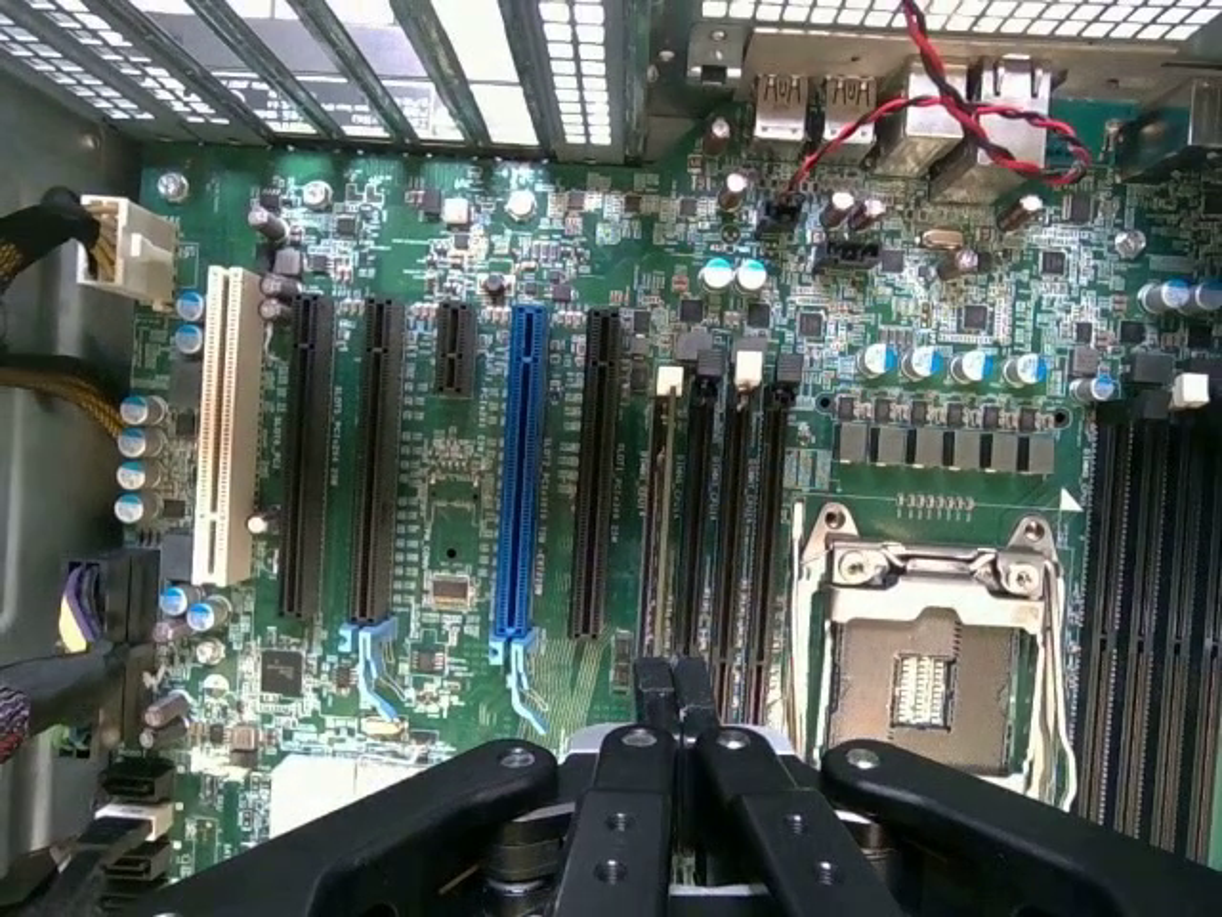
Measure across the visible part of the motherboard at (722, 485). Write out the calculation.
True size ≈ 27.0 cm
Opposite edges: (124, 513), (1093, 468)
Size in the image = √((1093 − 124)² + (513 − 468)²) = 970 px
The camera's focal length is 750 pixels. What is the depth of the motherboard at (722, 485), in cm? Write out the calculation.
Distance = focal length × true size ÷ size in the image = 750 × 27.0 ÷ 970 = 20.9 cm
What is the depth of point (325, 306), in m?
0.21
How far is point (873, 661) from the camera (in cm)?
20.8
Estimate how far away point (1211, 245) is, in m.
0.21
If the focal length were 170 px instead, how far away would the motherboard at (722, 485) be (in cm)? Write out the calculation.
Distance = focal length × true size ÷ size in the image = 170 × 27.0 ÷ 970 = 4.7 cm
